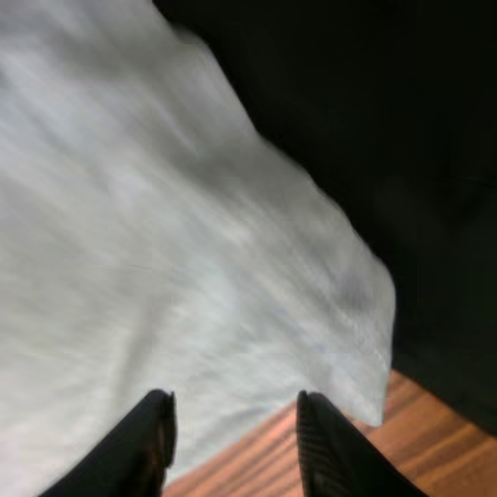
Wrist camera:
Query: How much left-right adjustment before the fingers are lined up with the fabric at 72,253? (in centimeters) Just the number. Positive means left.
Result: 5.7
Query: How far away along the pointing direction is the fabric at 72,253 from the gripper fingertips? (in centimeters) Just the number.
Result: 6.8
